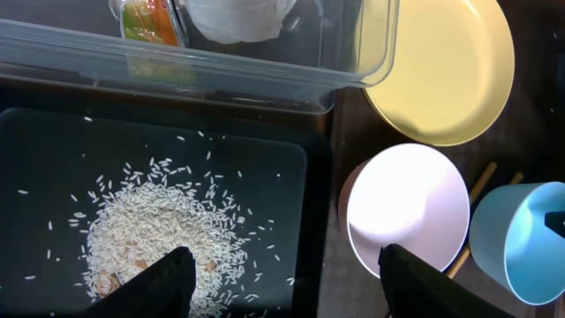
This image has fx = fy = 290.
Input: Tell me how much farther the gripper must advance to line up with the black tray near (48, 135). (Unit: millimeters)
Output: 135 mm in the pointing direction.
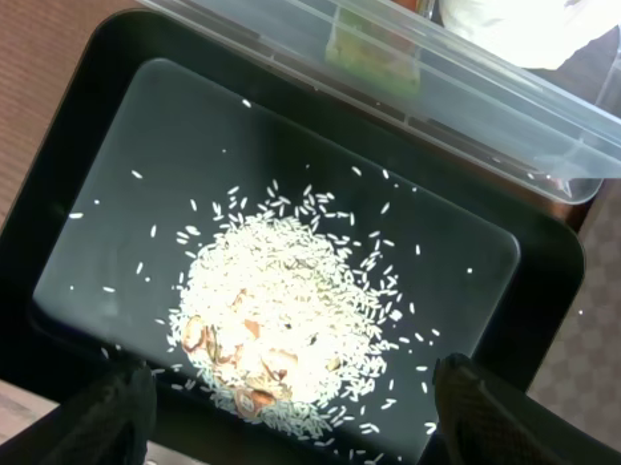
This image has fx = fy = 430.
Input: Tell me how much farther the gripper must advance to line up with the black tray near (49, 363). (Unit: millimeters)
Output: 101 mm in the pointing direction.
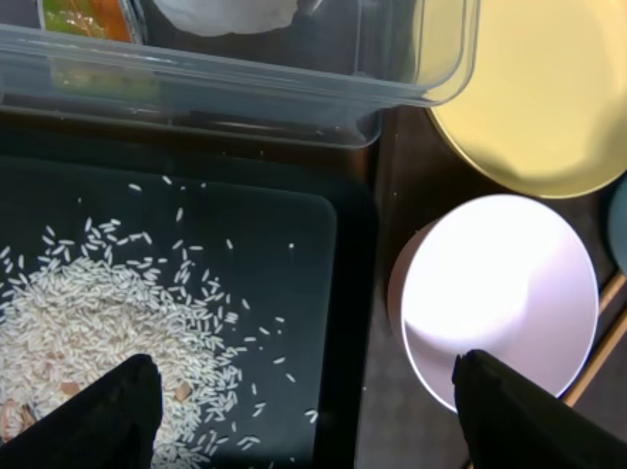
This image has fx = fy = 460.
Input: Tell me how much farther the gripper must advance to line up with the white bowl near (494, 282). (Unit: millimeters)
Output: 169 mm in the pointing direction.
